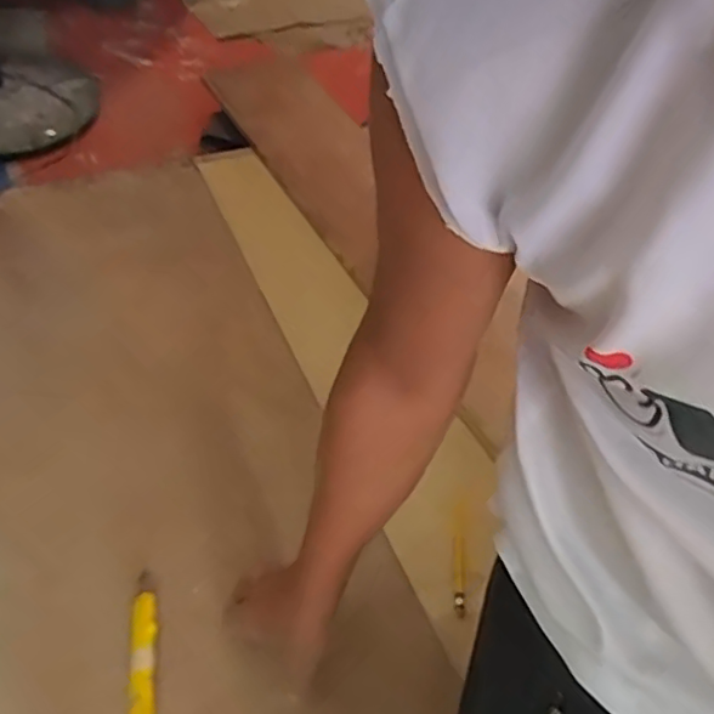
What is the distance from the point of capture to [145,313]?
46.49 inches

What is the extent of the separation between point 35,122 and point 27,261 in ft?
1.539

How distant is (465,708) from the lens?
1.550 ft

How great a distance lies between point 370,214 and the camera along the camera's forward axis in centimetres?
108.0

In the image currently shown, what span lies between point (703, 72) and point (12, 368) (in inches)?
41.20

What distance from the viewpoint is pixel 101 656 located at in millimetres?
684

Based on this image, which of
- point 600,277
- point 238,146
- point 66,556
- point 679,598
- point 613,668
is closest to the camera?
point 600,277

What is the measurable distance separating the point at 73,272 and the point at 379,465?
2.597ft

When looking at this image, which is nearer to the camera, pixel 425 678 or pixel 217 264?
pixel 425 678

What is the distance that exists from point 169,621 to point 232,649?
0.229 ft

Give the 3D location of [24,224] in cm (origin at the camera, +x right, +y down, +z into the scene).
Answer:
(-52.2, -20.9, 104.7)

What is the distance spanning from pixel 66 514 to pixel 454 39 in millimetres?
809

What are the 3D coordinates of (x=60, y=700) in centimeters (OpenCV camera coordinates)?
(-27.8, 31.9, 65.1)

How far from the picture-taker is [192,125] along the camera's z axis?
1.621 metres

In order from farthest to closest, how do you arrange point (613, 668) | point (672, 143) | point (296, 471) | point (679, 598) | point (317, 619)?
point (296, 471)
point (317, 619)
point (613, 668)
point (679, 598)
point (672, 143)

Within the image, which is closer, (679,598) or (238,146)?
(679,598)

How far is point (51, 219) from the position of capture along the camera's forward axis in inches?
42.38

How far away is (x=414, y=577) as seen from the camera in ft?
2.447

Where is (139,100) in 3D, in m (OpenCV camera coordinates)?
(-0.503, -0.593, 1.526)

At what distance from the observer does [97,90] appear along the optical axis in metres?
1.586

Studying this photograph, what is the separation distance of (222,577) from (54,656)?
176 millimetres

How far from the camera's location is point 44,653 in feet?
2.250
